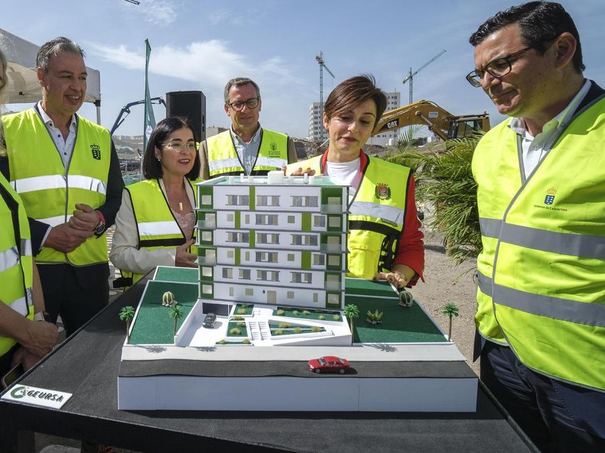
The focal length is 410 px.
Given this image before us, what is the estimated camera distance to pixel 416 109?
59.1 ft

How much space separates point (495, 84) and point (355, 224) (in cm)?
108

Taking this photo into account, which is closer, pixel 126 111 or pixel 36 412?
pixel 36 412

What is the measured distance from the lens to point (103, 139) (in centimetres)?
312

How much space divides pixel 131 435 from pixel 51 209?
6.71 ft

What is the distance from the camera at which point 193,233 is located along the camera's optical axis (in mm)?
3281

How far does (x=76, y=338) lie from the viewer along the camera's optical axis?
1876mm

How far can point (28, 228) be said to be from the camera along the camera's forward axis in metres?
2.06

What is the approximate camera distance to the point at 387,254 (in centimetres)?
271

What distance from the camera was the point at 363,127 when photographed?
2.65 metres

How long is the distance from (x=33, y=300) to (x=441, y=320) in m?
5.25

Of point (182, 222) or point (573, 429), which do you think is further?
point (182, 222)

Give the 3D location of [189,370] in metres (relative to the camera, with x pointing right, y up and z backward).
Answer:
(-0.40, -0.50, -1.40)

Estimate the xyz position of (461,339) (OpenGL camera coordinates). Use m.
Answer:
(2.00, -1.44, -5.37)

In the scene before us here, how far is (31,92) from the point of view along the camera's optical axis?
8956 millimetres

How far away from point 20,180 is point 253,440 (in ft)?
8.24

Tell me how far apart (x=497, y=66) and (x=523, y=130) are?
375mm

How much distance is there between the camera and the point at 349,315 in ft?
5.67

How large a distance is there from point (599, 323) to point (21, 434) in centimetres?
227

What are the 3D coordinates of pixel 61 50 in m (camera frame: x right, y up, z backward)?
(-1.74, 1.27, -2.81)

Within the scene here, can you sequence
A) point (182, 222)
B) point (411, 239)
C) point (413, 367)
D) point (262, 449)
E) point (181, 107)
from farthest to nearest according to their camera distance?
point (181, 107) → point (182, 222) → point (411, 239) → point (413, 367) → point (262, 449)

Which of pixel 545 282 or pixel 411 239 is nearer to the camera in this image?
pixel 545 282

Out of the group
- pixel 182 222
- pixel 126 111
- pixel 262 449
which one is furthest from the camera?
pixel 126 111
